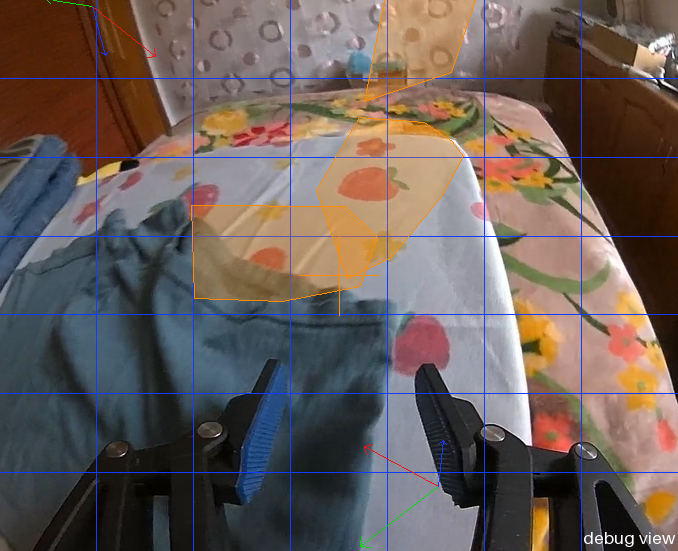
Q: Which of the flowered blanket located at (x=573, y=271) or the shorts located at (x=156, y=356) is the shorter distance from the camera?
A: The shorts.
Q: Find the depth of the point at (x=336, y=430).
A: 126 millimeters.
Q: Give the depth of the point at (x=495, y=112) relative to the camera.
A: 939 millimeters.
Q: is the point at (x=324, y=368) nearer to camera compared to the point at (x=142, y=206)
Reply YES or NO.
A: YES.
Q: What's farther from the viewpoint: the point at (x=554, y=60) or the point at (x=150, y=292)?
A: The point at (x=554, y=60).
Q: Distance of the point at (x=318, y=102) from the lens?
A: 1129 millimeters.
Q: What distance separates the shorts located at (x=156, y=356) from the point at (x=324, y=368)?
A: 91 millimeters.
